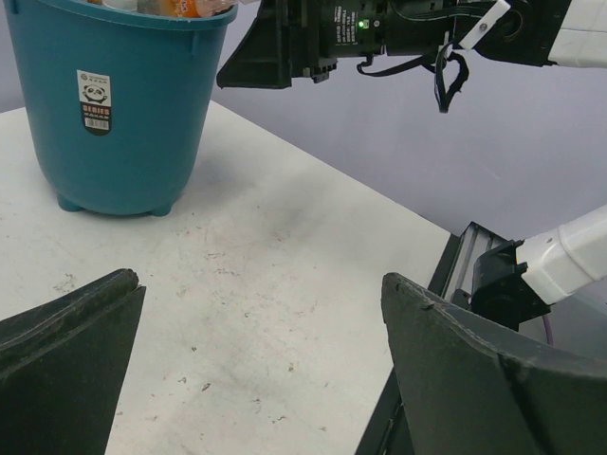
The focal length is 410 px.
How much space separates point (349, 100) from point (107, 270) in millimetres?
534

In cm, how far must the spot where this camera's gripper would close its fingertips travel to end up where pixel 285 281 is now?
40.0

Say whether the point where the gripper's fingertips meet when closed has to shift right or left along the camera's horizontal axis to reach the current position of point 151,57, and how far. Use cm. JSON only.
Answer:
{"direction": "left", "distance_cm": 12.4}

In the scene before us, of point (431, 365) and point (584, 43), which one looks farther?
point (584, 43)

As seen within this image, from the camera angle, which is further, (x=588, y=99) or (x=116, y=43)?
(x=588, y=99)

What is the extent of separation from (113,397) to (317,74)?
0.342m

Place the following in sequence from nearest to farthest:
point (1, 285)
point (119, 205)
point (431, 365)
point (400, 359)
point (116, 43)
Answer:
point (431, 365) → point (400, 359) → point (116, 43) → point (1, 285) → point (119, 205)

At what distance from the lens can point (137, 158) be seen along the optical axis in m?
0.450

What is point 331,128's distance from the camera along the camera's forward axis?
82.6cm

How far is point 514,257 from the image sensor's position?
1.529 ft

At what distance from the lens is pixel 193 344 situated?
434 millimetres

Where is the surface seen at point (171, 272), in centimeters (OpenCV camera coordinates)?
(-16.4, 5.6, 49.5)

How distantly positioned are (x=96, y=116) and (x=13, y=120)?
0.321 metres

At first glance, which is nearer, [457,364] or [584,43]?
[457,364]

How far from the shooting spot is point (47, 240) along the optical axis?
0.470m

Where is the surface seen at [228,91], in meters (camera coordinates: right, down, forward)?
(-0.165, -0.296, 0.886)

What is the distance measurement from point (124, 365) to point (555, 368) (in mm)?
119

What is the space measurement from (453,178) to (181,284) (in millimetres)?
529

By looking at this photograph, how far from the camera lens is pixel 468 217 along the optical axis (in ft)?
2.595

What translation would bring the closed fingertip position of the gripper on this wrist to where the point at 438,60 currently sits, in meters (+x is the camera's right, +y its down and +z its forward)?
(0.132, -0.163, 0.215)

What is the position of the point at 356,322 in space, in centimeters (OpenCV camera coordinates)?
(6.7, 12.2, 53.2)

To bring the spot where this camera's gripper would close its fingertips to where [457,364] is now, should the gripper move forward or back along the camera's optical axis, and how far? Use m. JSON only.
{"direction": "back", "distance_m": 0.060}

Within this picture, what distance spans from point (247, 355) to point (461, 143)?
0.528 metres

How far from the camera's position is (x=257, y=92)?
86.0 centimetres

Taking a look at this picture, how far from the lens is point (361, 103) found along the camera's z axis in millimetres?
777

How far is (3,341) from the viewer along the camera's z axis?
7.6 cm

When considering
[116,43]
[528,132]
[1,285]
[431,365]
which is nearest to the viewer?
[431,365]
